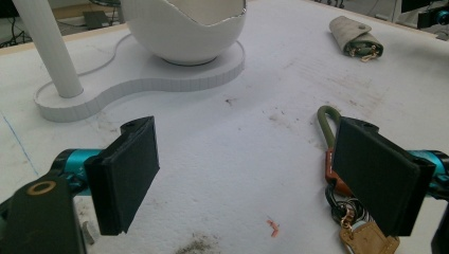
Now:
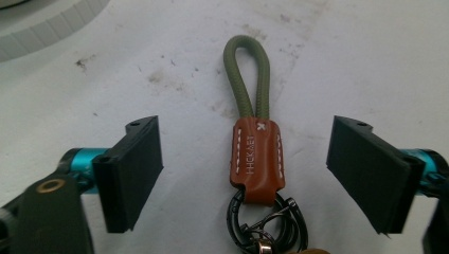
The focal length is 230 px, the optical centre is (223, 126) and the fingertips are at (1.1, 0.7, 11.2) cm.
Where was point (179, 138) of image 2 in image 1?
[289, 152]
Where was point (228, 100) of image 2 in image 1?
[318, 139]
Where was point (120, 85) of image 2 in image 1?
[252, 117]
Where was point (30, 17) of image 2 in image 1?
[205, 72]
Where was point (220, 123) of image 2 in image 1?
[314, 150]
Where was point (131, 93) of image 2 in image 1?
[259, 123]
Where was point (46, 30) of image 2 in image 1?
[213, 80]
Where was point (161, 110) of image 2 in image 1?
[278, 136]
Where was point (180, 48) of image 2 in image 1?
[287, 105]
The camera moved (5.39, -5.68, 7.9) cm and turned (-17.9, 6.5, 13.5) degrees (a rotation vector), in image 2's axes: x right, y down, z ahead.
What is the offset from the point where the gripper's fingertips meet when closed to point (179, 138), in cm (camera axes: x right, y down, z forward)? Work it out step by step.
Same point in image 1: (289, 152)
Lens distortion: small
Corrected for the turn = (289, 152) rotated by (17.9, -6.5, -13.5) degrees = (258, 67)
Parallax in x = 258 - 179 = 79 px
Pixels from centre = 258 - 223 = 35 px
Depth = (focal length · move right - pixels from centre · move ahead) / parallax = (230 · 5.39 - 35 · 7.9) / 79 = (1239.7 - 276.5) / 79 = 963.2 / 79 = 12.2 cm
Right of the camera = (x - centre x) · depth / focal length = (179 - 223) · 12.2 / 230 = -2.3 cm
Down from the camera = (y - centre y) · depth / focal length = (138 - 126) · 12.2 / 230 = 0.6 cm
From the fingertips = (right, down, depth) - fingertips = (-2.3, 0.6, 12.2) - (1.1, 0.7, 11.2) = (-3.4, -0.1, 1.0) cm
Between the fingers? maybe
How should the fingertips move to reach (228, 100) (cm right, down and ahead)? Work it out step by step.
Same point in image 1: (318, 139)
Lens distortion: small
Corrected for the turn = (318, 139) rotated by (17.9, -6.5, -13.5) degrees = (284, 47)
Parallax in x = 284 - 228 = 56 px
Pixels from centre = 284 - 223 = 61 px
Depth = (focal length · move right - pixels from centre · move ahead) / parallax = (230 · 5.39 - 61 · 7.9) / 56 = (1239.7 - 481.9) / 56 = 757.8 / 56 = 13.5 cm
Right of the camera = (x - centre x) · depth / focal length = (228 - 223) · 13.5 / 230 = 0.3 cm
Down from the camera = (y - centre y) · depth / focal length = (100 - 126) · 13.5 / 230 = -1.5 cm
From the fingertips = (right, down, depth) - fingertips = (0.3, -1.5, 13.5) - (1.1, 0.7, 11.2) = (-0.8, -2.2, 2.3) cm
Between the fingers? no
